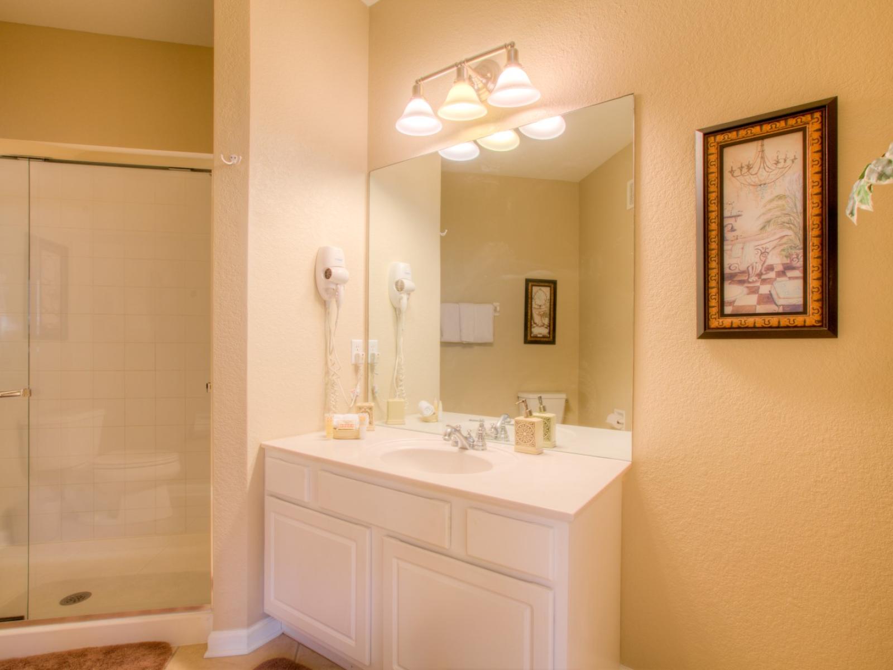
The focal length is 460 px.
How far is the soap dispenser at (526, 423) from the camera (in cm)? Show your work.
Edge pixels: (525, 399), (524, 453)
True span ~ 19.6 cm
Span in the image = sqrt((525 - 524)**2 + (453 - 399)**2) = 54 px
Distance from the camera = focal length * true span / span in the image = 460 * 19.6 / 54 = 167.0 cm
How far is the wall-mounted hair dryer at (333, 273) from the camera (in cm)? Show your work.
Edge pixels: (337, 247), (337, 307)
True span ~ 26.4 cm
Span in the image = 307 - 247 = 60 px
Distance from the camera = focal length * true span / span in the image = 460 * 26.4 / 60 = 202.4 cm
